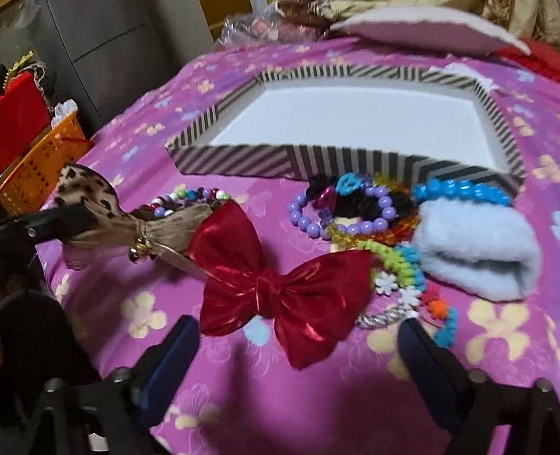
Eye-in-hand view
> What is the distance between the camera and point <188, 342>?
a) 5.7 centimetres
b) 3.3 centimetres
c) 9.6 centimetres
c) 9.6 centimetres
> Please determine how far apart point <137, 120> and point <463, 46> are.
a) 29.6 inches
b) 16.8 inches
a) 29.6 inches
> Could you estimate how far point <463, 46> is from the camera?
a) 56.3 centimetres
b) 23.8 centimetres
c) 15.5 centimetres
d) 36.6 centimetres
d) 36.6 centimetres
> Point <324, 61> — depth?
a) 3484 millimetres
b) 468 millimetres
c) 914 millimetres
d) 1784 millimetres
b) 468 millimetres
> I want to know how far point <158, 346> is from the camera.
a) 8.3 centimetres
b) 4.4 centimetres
a) 8.3 centimetres
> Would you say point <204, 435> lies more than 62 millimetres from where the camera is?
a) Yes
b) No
a) Yes
